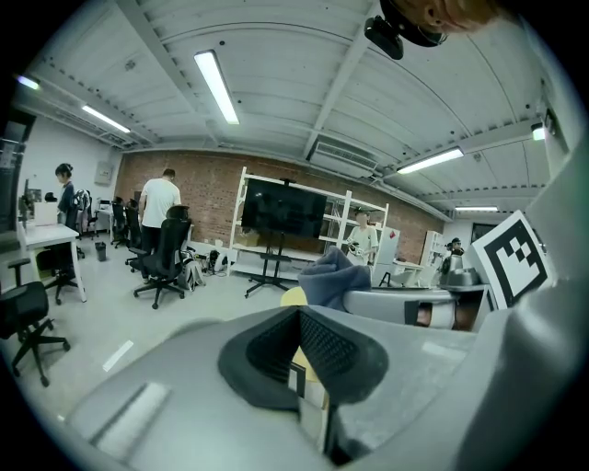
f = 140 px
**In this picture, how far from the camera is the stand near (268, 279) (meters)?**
2.40

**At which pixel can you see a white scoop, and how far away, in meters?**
No white scoop visible

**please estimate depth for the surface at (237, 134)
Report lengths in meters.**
2.46

